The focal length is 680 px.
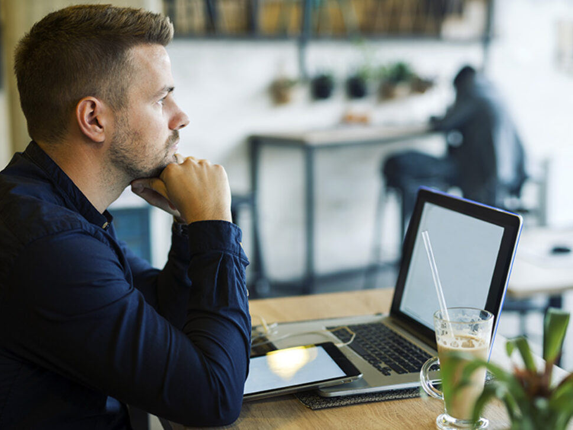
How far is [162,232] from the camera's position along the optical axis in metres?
4.25

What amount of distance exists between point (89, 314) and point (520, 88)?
5402 millimetres

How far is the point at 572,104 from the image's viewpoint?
6.01 metres

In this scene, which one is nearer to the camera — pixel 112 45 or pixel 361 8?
pixel 112 45

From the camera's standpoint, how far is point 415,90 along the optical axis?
5.03 m

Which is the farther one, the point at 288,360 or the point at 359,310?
the point at 359,310

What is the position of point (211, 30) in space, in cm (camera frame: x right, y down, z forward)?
(-47, -116, 427)

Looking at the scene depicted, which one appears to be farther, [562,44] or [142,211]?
[562,44]

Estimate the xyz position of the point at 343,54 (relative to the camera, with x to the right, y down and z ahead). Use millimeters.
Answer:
(408, -1137, 4807)

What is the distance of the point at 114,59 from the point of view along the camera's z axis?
1158 mm

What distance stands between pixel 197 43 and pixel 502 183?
6.89ft

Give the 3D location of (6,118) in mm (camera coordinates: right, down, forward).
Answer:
(-2138, -732, 5173)

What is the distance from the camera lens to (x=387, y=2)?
5224 millimetres

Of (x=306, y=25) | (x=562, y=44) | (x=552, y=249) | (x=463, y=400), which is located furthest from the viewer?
(x=562, y=44)

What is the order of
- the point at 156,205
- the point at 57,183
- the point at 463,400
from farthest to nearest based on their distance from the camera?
the point at 156,205
the point at 57,183
the point at 463,400

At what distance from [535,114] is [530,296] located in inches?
169

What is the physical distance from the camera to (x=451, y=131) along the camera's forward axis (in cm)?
440

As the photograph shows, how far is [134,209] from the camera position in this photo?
317cm

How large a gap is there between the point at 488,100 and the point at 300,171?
4.28 feet

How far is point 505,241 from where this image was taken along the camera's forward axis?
1122mm

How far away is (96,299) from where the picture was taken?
3.13 ft

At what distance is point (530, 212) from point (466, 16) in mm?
1954

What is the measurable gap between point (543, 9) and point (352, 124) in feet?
7.54
